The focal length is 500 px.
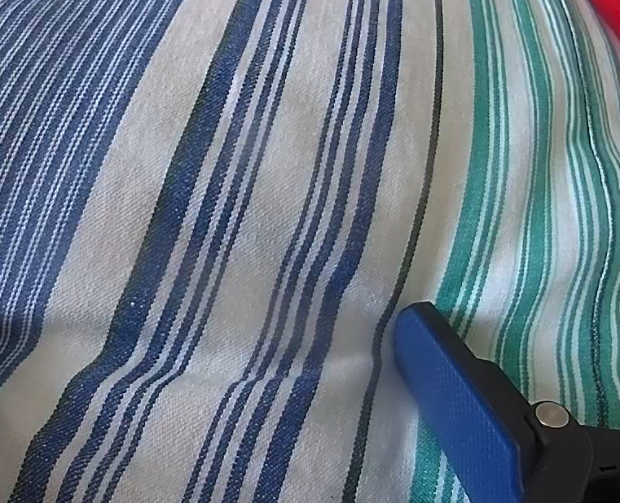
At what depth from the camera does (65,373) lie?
0.079m

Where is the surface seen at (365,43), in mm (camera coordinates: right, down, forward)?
(17, -55, 127)

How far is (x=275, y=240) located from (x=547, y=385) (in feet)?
0.224

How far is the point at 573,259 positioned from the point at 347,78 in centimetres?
7.4

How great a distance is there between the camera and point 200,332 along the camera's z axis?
8.8 cm

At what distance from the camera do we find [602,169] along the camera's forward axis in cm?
13.3

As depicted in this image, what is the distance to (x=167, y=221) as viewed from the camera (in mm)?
94

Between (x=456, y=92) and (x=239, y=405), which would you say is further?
(x=456, y=92)

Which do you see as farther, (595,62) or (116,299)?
(595,62)

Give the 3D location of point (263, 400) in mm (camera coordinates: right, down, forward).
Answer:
(-7, 27, 87)

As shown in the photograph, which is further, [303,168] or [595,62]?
[595,62]

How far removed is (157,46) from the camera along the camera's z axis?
0.111m

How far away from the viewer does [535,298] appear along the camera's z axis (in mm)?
107

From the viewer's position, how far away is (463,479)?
0.080m

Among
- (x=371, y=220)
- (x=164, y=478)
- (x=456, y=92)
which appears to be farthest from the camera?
(x=456, y=92)

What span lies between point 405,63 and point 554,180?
5.2 cm

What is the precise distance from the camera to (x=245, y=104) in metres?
0.109

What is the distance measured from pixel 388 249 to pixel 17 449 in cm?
8.0

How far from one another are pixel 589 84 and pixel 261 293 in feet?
0.454

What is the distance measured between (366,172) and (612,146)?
93mm

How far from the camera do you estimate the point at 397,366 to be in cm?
9.6

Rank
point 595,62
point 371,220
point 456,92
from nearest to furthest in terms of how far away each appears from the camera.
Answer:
point 371,220
point 456,92
point 595,62

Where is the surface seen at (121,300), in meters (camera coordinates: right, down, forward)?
(-0.034, 0.010, 0.087)
